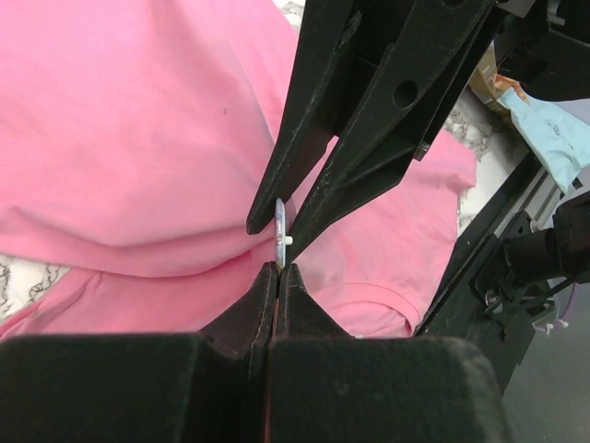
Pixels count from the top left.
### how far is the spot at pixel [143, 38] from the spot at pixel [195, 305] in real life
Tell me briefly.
I get 25.3 centimetres.

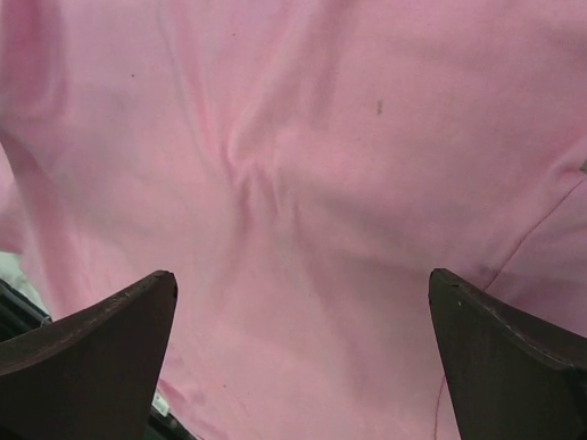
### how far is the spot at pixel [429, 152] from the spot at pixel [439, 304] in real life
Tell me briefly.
I get 5.3 centimetres.

